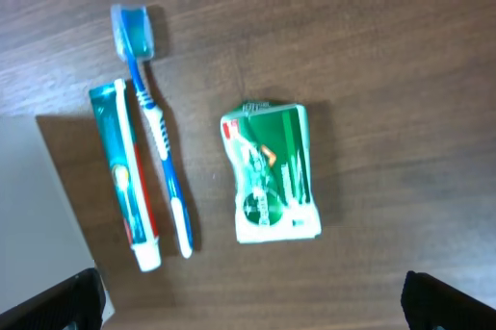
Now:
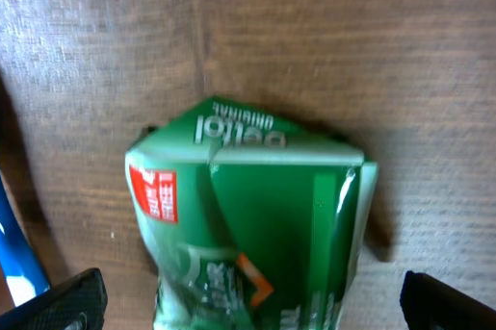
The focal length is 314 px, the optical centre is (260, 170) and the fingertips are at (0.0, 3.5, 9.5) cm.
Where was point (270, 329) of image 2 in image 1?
[278, 175]
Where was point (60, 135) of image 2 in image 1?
[192, 132]
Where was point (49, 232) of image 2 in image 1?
[186, 181]
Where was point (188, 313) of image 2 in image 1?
[247, 178]
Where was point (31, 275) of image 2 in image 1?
[181, 199]
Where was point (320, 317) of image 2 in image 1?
[296, 166]
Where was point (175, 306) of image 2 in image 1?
[243, 179]
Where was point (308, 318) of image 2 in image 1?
[291, 167]
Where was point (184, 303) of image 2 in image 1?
[245, 174]
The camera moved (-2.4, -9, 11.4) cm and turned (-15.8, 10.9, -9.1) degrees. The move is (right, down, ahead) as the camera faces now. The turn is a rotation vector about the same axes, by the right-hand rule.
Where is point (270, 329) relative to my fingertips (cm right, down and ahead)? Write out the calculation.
In image 1: (278, 175)
Lens distortion: small
Corrected for the turn = (278, 175) rotated by (15.8, -10.9, 9.1) degrees = (224, 84)
Disparity in y = 84 − 329 = -245 px
Pixels from centre = 84 − 170 = -86 px
Depth = (focal length × move down − pixels from centre × move ahead) / disparity = (314 × (-9) − (-86) × 11.4) / (-245) = (-2826 − (-980.4)) / (-245) = -1845.6 / (-245) = 7.5 cm
Right of the camera = (x − centre x) × depth / focal length = (270 − 260) × 7.5 / 314 = 0.2 cm
Down from the camera = (y − centre y) × depth / focal length = (329 − 170) × 7.5 / 314 = 3.8 cm
Offset = (right, down, depth) − fingertips = (0.2, 3.8, 7.5) − (0.0, 3.5, 9.5) = (0.2, 0.3, -2.0) cm
Would the fingertips close on that exact spot? yes
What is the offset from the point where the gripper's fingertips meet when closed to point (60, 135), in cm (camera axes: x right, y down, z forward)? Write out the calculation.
In image 1: (192, 132)
Lens distortion: small
Corrected for the turn = (192, 132) rotated by (15.8, -10.9, 9.1) degrees = (133, 16)
Disparity in y = 16 − 135 = -119 px
Pixels from centre = 16 − 170 = -154 px
Depth = (focal length × move down − pixels from centre × move ahead) / disparity = (314 × (-9) − (-154) × 11.4) / (-119) = (-2826 − (-1755.6)) / (-119) = -1070.4 / (-119) = 9.0 cm
Right of the camera = (x − centre x) × depth / focal length = (60 − 260) × 9.0 / 314 = -5.7 cm
Down from the camera = (y − centre y) × depth / focal length = (135 − 170) × 9.0 / 314 = -1.0 cm
Offset = (right, down, depth) − fingertips = (-5.7, -1.0, 9.0) − (0.0, 3.5, 9.5) = (-5.7, -4.5, -0.5) cm
Would the fingertips close on that exact spot? no
